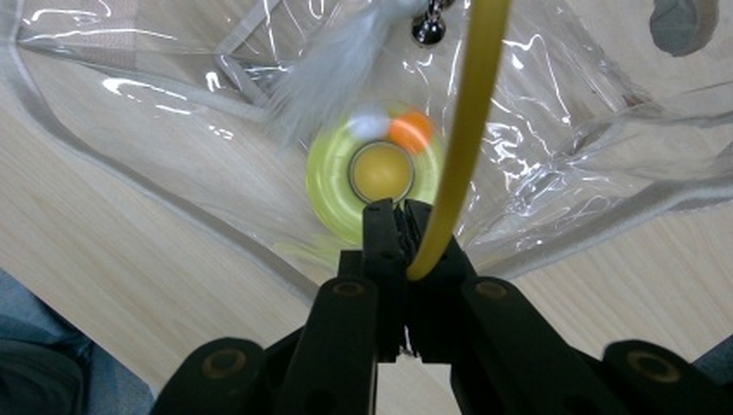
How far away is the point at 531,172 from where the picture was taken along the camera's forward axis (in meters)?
0.293

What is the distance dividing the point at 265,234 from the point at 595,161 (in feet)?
0.870

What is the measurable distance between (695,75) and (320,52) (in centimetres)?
27.8

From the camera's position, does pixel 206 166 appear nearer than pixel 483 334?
No

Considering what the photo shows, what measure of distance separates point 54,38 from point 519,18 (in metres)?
0.285

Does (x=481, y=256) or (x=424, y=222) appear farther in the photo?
(x=481, y=256)

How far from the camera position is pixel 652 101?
28.1cm

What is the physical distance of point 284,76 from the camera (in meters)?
0.272

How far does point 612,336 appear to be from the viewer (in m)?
0.327

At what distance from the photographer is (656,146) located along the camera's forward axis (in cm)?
28.9

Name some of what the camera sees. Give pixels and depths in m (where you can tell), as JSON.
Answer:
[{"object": "toy", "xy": [381, 173]}, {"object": "pale feather", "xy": [334, 73], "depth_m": 0.272}, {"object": "thin yellow rod", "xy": [464, 147]}, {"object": "small bell", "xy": [427, 30], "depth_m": 0.263}]

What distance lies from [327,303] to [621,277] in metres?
0.333

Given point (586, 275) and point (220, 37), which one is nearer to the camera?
point (220, 37)

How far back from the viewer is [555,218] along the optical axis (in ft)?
0.981

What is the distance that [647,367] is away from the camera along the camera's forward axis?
5.6 cm

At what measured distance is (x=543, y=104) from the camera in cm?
28.2

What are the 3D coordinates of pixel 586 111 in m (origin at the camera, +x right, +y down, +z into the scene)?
(0.168, -0.072, 0.283)

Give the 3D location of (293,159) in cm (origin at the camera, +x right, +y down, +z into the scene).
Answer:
(-5.6, -3.6, 28.9)
